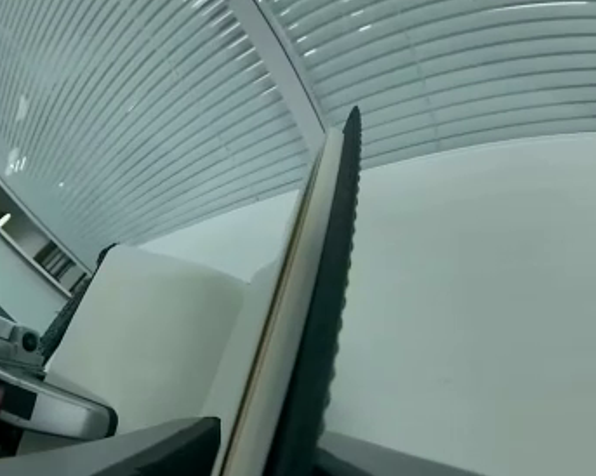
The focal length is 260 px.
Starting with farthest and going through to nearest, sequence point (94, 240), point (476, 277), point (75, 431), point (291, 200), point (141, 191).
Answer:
point (94, 240), point (141, 191), point (291, 200), point (476, 277), point (75, 431)

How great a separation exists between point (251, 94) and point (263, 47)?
91 mm

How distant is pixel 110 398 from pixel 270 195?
1.490 feet

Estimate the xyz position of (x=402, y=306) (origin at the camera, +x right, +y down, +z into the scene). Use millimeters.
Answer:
(89, 55, 216)

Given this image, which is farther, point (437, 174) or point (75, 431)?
point (437, 174)

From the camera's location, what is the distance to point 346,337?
0.213 metres

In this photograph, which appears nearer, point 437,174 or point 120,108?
point 437,174

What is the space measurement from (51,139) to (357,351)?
87.4 cm

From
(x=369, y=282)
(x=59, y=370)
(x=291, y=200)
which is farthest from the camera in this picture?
(x=291, y=200)

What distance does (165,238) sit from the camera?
1.956 feet

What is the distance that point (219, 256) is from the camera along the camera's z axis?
40.8 centimetres

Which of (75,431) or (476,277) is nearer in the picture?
(75,431)

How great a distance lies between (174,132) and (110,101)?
0.171 metres

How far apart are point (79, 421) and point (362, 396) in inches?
7.68

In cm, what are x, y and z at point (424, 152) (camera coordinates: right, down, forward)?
(20.4, -13.9, 41.9)

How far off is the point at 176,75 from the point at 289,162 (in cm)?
25.9

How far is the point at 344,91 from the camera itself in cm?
39.4

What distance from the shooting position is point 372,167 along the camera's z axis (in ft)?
1.477

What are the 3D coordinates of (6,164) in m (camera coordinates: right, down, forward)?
(-1.022, -0.336, 0.593)

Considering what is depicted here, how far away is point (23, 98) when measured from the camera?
443 millimetres

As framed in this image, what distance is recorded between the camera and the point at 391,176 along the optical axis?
38.1cm

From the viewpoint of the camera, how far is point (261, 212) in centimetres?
46.6

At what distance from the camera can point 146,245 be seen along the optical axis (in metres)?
0.643
